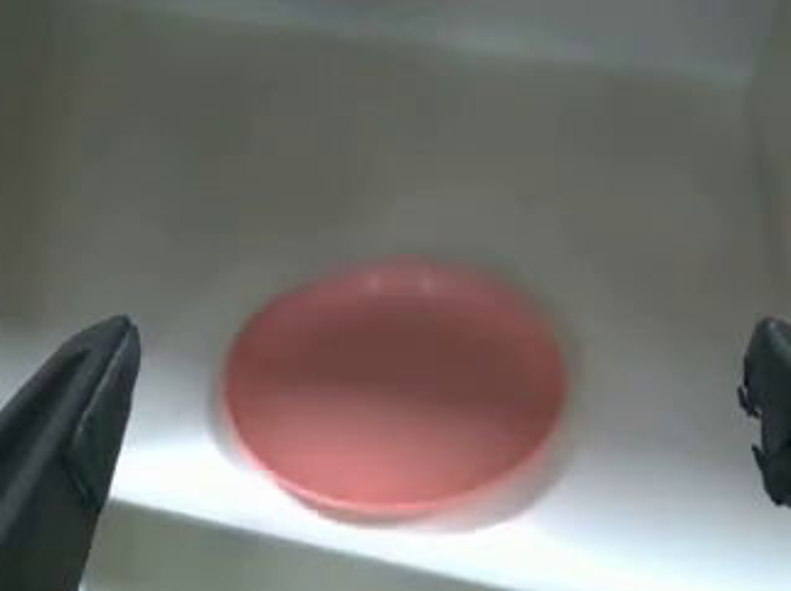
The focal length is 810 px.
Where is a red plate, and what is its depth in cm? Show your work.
Location: (395, 387)
Opposite edges: (220, 391), (567, 391)
Size in pixels = 567 - 220 = 347 px
Real size ≈ 16.9 cm
Distance from the camera = focal length * real size / size in pixels = 810 * 16.9 / 347 = 39.4 cm
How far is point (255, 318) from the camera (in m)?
0.427
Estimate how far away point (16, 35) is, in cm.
68.2
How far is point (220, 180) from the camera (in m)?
0.544
